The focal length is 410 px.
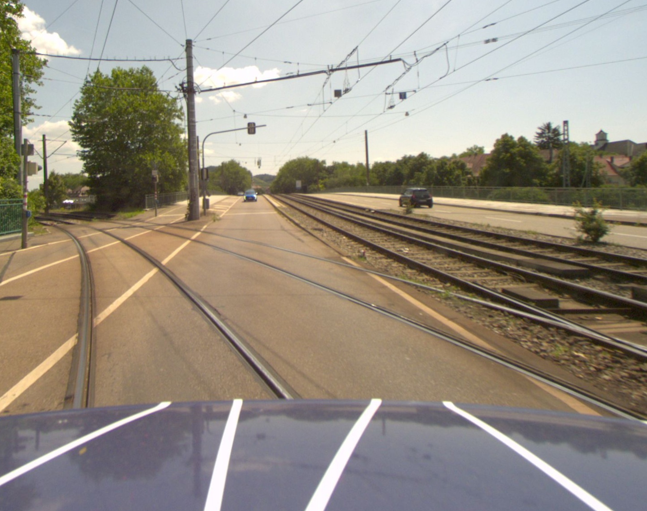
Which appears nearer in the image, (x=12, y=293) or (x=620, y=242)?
(x=12, y=293)

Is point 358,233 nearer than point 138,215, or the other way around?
point 358,233

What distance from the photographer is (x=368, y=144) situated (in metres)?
75.1

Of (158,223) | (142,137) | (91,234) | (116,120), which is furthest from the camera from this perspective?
(142,137)

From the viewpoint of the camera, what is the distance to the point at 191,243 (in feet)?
43.4

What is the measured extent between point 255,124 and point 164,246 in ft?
51.8

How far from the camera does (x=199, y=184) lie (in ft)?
73.8

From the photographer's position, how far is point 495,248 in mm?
12260

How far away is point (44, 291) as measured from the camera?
6.58 m

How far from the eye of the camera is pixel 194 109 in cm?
2171

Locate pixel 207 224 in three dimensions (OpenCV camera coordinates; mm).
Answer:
(-6085, -1516, 20307)

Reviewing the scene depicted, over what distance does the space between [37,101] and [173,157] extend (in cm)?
1404

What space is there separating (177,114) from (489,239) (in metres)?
32.6

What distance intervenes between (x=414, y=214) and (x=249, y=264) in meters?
16.8

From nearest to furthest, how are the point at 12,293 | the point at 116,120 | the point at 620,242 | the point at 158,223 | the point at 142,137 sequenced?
the point at 12,293 → the point at 620,242 → the point at 158,223 → the point at 116,120 → the point at 142,137

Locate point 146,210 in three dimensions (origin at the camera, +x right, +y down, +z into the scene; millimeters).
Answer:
(-15034, -3608, 32204)

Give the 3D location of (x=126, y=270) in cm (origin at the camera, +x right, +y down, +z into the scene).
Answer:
(-441, 38, 851)

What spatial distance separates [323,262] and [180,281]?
328 centimetres

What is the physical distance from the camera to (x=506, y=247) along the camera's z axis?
13167 mm

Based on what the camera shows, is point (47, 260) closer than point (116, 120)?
Yes

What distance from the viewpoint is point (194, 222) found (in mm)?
22027

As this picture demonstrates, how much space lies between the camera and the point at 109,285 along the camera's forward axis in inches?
280

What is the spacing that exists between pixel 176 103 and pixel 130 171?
29.2 ft
